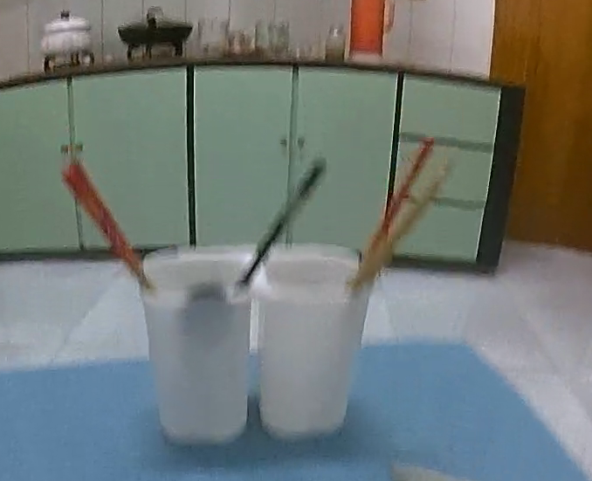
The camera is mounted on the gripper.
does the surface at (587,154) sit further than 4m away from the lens No
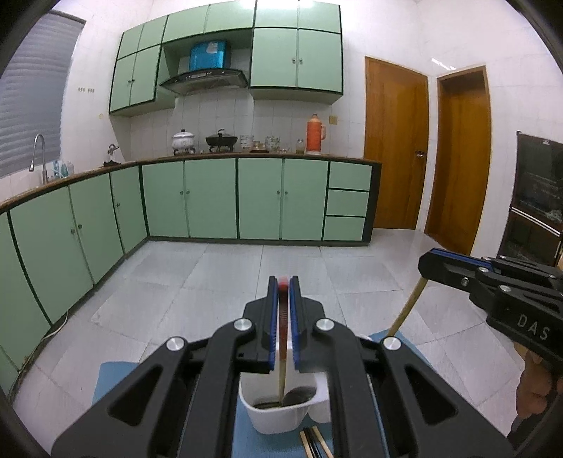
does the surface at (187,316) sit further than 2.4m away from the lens No
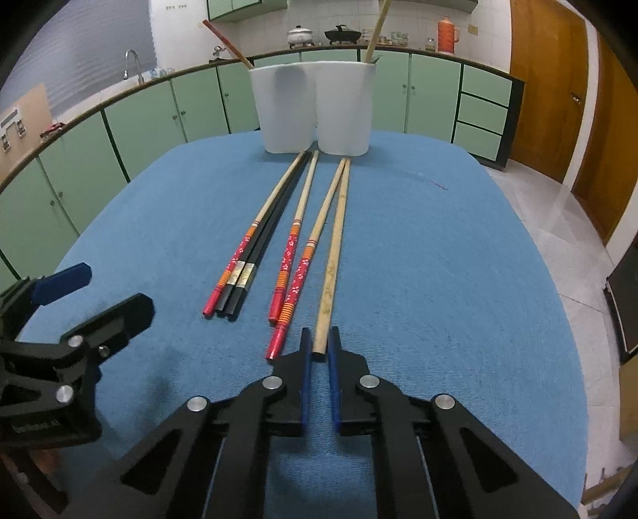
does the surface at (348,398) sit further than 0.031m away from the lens Yes
